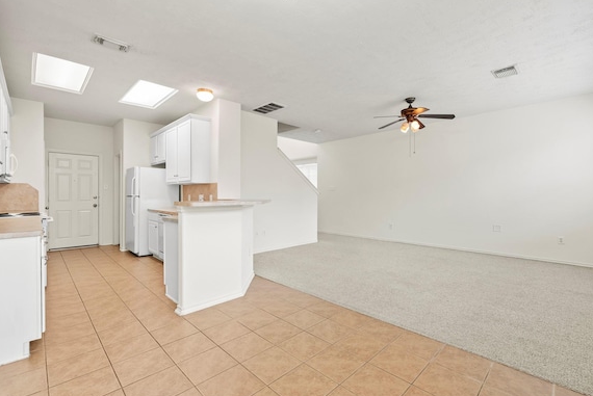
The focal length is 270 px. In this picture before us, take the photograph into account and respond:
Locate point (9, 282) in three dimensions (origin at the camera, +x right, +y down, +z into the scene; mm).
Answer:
(-1929, 569, 1914)

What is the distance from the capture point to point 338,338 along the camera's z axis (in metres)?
2.21

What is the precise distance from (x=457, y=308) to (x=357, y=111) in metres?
3.85

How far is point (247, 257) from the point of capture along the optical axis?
3480 mm

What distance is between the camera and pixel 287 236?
612 cm

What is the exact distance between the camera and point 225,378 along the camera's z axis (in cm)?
173

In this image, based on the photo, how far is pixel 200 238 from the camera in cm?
278

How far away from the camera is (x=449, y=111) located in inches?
202

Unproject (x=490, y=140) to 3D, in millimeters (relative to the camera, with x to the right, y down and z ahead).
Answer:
(3810, -1121, 5187)

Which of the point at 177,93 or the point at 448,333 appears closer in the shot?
the point at 448,333

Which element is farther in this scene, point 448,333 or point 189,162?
point 189,162

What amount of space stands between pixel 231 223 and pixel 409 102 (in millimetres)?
3552

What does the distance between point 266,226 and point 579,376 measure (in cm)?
477

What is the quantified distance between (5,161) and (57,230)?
296 centimetres

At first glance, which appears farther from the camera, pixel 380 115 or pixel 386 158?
pixel 386 158

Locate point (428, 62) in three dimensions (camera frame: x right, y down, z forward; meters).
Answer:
(1.61, -1.65, 3.27)

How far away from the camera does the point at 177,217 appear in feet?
9.28

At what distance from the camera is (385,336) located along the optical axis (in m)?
2.23

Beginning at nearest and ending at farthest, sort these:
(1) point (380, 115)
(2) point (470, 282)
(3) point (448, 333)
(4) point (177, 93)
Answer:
(3) point (448, 333) < (2) point (470, 282) < (4) point (177, 93) < (1) point (380, 115)

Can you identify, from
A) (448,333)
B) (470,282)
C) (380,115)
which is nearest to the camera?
(448,333)

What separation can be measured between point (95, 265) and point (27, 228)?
2839mm

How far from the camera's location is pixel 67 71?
13.1 feet

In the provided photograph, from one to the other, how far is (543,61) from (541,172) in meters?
2.33
